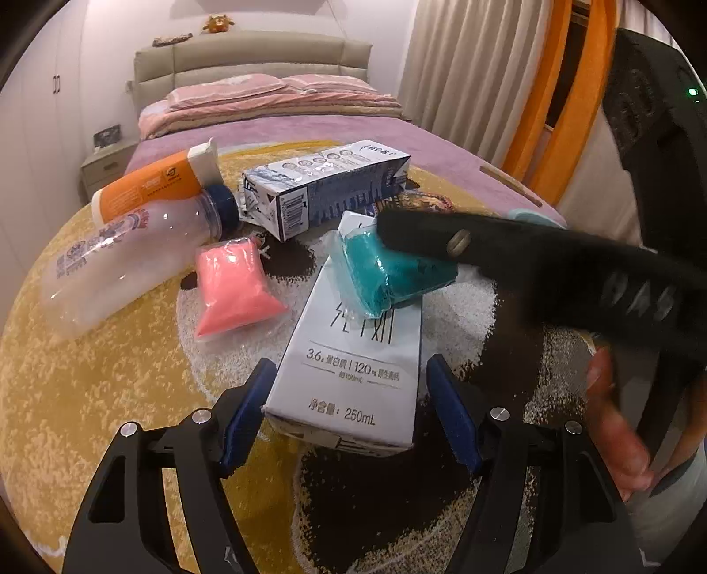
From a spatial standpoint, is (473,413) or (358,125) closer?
(473,413)

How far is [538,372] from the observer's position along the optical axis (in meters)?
0.155

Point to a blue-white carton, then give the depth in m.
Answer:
(327, 190), 0.176 m

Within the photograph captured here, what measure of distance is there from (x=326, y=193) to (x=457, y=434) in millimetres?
162

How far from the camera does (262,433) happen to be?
4.33 inches

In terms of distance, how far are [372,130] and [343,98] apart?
0.456 metres

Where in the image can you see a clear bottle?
[133, 256]

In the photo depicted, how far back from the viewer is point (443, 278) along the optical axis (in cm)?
11.9

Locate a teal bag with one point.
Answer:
[389,274]

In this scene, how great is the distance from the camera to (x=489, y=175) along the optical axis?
1.067 metres

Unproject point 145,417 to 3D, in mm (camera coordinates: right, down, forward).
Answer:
(-109, 66, 99)

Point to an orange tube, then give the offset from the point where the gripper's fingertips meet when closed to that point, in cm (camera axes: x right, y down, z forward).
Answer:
(146, 186), offset (-14.5, -10.9, 0.8)

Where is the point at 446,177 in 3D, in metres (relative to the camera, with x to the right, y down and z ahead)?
(0.343, -0.428, 0.903)

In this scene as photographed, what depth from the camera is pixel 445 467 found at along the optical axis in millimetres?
110

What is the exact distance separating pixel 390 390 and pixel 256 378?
0.165 feet

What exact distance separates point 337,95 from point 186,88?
95.0 centimetres

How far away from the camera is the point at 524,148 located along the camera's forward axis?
1446mm

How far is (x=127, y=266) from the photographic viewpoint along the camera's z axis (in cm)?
12.4

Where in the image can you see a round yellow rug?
(89, 398)

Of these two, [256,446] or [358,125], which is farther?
[358,125]

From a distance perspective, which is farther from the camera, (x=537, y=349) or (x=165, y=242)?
(x=537, y=349)

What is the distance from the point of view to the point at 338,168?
0.180 metres

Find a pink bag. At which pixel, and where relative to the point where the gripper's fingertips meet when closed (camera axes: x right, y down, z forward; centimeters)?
[234, 287], offset (-6.5, -3.7, 0.7)
